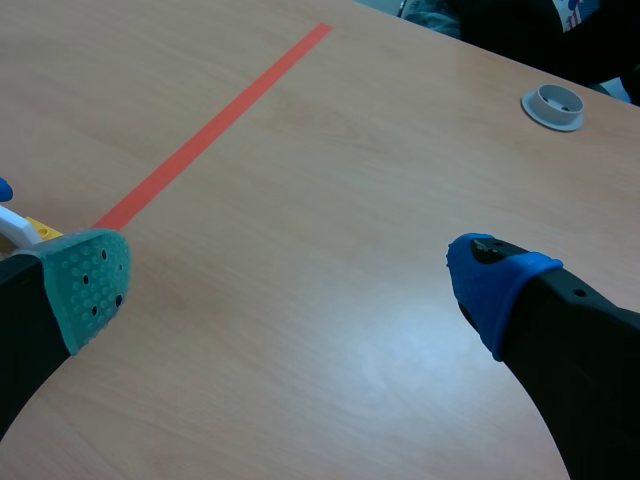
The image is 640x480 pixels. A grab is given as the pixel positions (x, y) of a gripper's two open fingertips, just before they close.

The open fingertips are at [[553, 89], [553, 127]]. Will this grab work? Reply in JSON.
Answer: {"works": true}

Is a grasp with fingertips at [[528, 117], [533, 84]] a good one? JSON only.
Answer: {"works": false, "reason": "slips"}

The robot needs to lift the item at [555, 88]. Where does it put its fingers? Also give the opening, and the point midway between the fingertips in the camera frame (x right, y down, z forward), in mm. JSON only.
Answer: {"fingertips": [[520, 90], [582, 123]], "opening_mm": 88, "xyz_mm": [289, -169, 498]}

